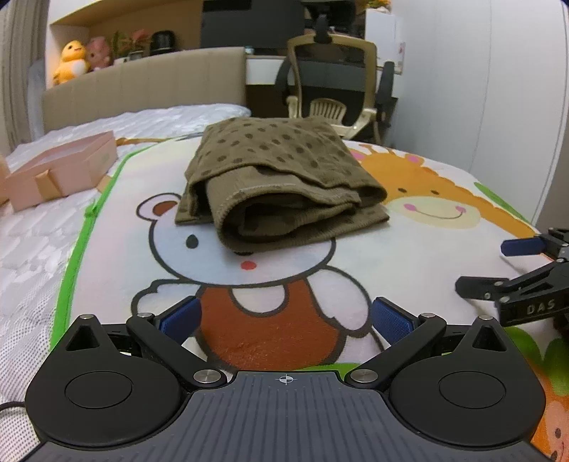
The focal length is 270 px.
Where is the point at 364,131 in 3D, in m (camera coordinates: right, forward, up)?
(0.373, 1.185, 0.499)

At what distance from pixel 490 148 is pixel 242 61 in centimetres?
124.1

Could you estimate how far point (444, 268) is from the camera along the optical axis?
9.21 inches

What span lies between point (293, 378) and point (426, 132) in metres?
1.42

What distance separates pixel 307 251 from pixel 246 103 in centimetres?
136.1

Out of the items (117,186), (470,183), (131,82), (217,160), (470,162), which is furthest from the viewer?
(131,82)

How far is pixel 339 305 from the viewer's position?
0.19 meters

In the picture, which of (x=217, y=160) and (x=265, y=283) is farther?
(x=217, y=160)

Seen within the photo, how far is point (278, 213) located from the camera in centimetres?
24.7

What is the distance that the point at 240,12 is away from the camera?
1297mm

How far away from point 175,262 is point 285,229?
10.3 centimetres

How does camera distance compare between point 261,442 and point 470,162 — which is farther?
point 470,162

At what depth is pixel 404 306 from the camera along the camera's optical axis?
19.3 centimetres

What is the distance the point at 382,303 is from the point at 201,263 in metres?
0.15

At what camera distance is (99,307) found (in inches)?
6.28

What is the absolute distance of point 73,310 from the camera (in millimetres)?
149

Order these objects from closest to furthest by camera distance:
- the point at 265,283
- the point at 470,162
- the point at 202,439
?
the point at 202,439, the point at 265,283, the point at 470,162

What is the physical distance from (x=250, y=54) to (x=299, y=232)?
56.81 inches

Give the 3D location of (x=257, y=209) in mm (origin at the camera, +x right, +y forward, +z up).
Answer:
(-27, 246, 24)

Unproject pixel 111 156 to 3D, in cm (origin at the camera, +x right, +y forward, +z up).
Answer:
(-35.1, 43.6, 15.8)

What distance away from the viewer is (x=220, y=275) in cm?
21.3

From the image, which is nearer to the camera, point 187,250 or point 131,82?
point 187,250

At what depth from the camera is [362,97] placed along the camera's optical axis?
1208 mm
